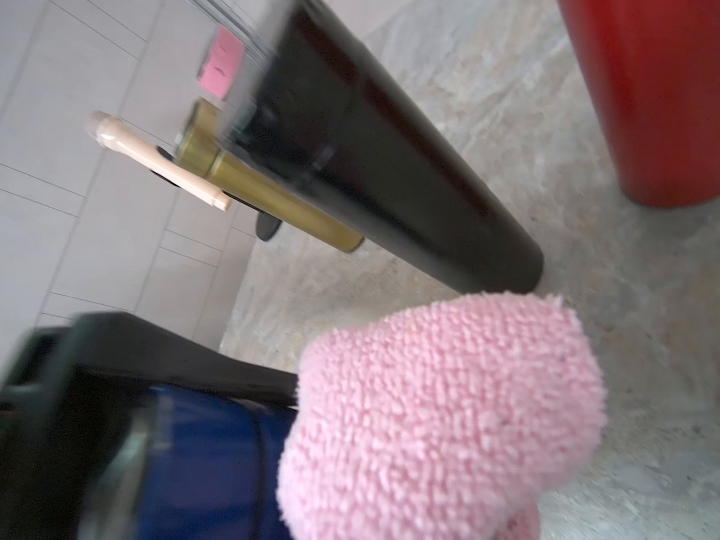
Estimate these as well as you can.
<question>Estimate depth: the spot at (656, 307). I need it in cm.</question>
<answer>18.1cm</answer>
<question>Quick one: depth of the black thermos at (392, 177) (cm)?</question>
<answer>14.1cm</answer>
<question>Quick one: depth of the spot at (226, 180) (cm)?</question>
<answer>32.7cm</answer>
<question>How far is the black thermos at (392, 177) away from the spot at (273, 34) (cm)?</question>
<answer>6.5cm</answer>
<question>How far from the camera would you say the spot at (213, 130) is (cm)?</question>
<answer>30.1cm</answer>
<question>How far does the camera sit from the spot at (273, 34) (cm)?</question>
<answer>11.0cm</answer>
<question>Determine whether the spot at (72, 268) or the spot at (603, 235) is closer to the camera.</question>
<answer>the spot at (603, 235)</answer>
